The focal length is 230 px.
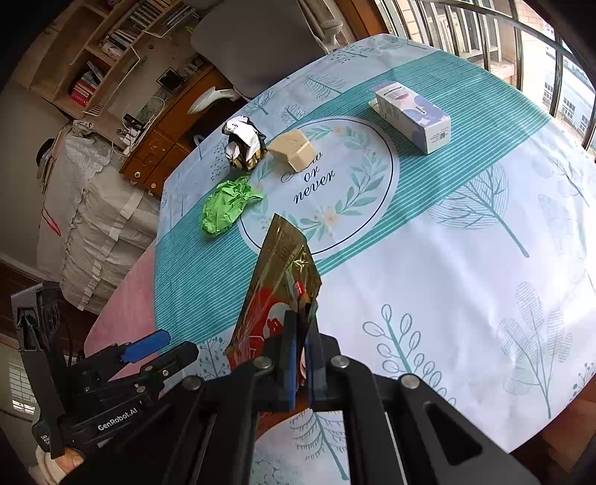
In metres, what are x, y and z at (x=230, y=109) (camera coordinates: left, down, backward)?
(0.356, -0.769, -0.976)

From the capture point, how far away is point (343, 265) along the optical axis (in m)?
0.190

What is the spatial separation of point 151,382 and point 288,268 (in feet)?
0.416

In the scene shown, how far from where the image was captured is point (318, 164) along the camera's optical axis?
0.797 ft

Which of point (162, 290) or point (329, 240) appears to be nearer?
point (329, 240)

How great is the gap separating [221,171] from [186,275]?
0.179 meters

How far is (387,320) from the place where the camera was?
15.8 centimetres

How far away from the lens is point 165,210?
1.388 feet

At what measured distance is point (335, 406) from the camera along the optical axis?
66 millimetres

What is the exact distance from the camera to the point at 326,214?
216mm

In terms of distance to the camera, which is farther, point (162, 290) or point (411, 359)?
point (162, 290)

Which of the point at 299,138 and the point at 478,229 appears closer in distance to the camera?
the point at 478,229

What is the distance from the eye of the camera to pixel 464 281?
13.6 centimetres

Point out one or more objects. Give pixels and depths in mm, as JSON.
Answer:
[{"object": "orange-gold pouch", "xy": [277, 295], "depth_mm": 144}]

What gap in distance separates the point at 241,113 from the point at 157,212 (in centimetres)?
113.2

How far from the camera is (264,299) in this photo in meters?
0.155

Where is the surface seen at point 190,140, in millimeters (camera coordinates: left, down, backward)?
(600, -640, -1038)

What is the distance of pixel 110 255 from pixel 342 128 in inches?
64.41
